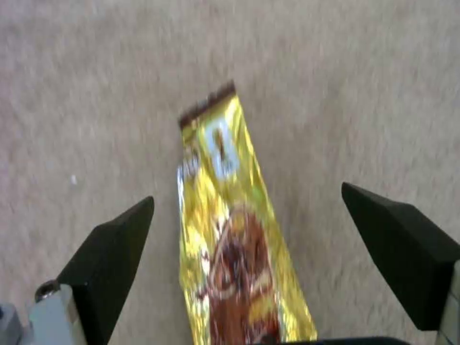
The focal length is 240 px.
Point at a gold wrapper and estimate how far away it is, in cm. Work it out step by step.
Pixel: (240, 284)
Edges: (180, 242), (273, 211)
Span in pixels = √((273 - 180)² + (242 - 211)²) = 98 px
Real span ≈ 6.5 cm
Depth = focal length · real span / span in pixels = 240 · 6.5 / 98 = 15.9 cm
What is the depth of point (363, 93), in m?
0.212
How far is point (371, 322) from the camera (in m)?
0.157
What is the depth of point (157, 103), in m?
0.196
